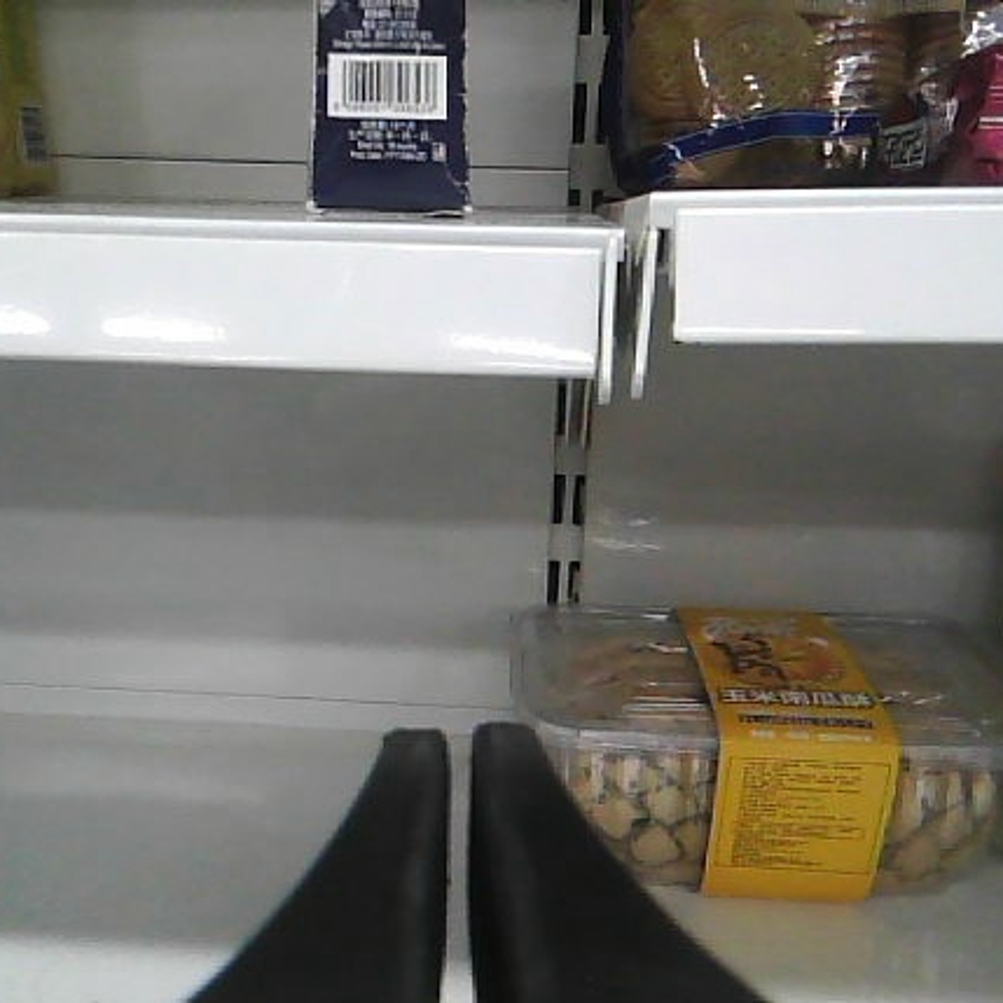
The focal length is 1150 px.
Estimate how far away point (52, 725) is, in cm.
66.8
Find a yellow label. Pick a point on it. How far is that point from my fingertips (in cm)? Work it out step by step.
Where the fingertips would meet: pixel (453, 807), depth: about 12.0 cm
Yellow label: pixel (810, 742), depth: about 47.4 cm
Ahead = object depth - fingertip depth = 47.4 - 12.0 = 35.4 cm
Right of the fingertips: about 14.6 cm
Down from the fingertips: about 6.1 cm
Straight-line distance = sqrt(ahead^2 + right^2 + down^2) = sqrt(35.4^2 + 14.6^2 + 6.1^2) = 38.8 cm
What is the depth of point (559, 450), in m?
0.62
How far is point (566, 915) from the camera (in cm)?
8.0
